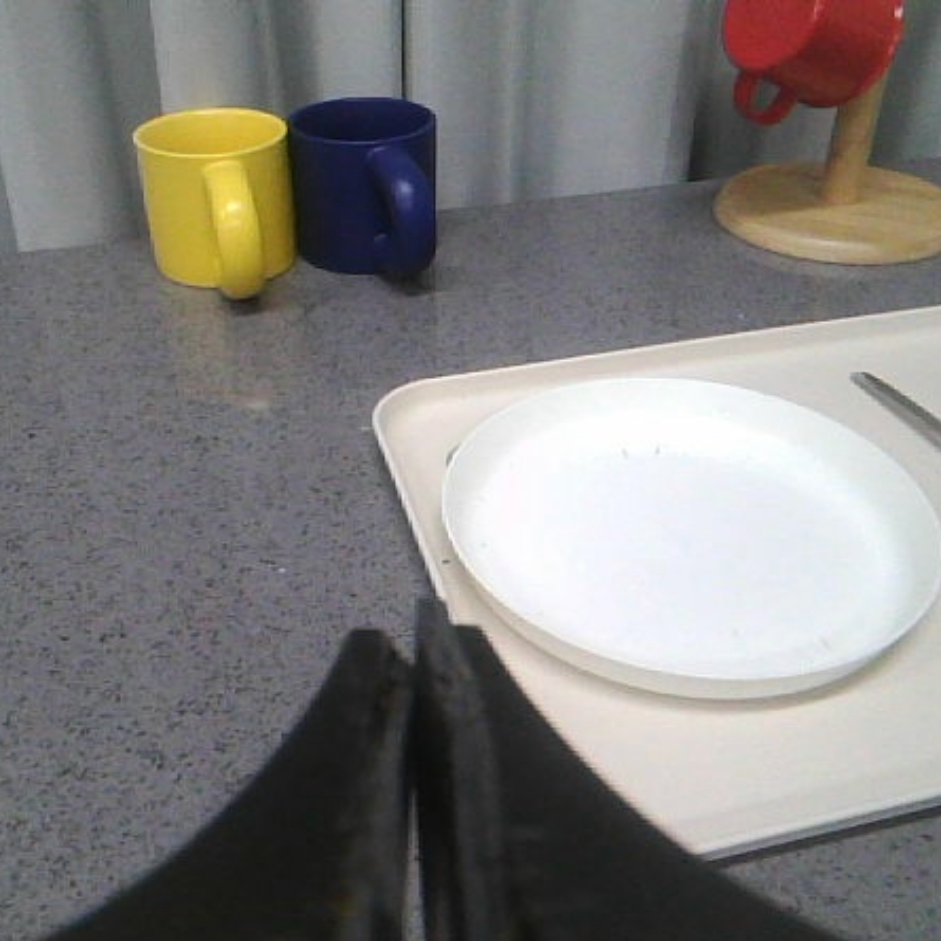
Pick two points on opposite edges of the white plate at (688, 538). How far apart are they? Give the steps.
Actual span ≈ 18.2 cm
Edge pixels: (442, 496), (940, 579)
Span in pixels = √((940 - 442)² + (579 - 496)²) = 505 px
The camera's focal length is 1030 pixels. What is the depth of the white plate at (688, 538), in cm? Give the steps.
Depth = focal length · actual span / span in pixels = 1030 · 18.2 / 505 = 37.1 cm
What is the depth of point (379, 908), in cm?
7.4
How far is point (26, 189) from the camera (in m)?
0.649
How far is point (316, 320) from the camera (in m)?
0.576
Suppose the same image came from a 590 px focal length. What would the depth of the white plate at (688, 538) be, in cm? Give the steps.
Depth = focal length · actual span / span in pixels = 590 · 18.2 / 505 = 21.3 cm
